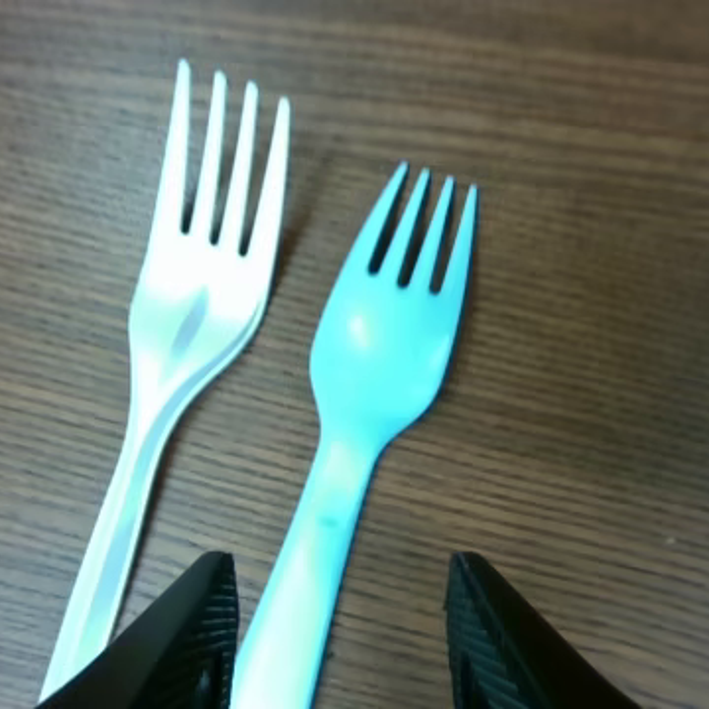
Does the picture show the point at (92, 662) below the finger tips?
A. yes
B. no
A
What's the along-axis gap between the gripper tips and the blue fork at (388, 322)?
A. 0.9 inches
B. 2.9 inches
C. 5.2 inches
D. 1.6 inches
D
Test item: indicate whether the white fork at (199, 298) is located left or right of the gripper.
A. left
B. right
A
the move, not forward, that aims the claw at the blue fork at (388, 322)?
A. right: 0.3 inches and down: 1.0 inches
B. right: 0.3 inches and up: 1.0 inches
B
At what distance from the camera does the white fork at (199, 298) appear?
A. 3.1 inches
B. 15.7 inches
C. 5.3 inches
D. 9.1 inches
C
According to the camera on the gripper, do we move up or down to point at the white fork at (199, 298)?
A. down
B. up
B
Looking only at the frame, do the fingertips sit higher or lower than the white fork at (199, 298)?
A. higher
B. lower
B
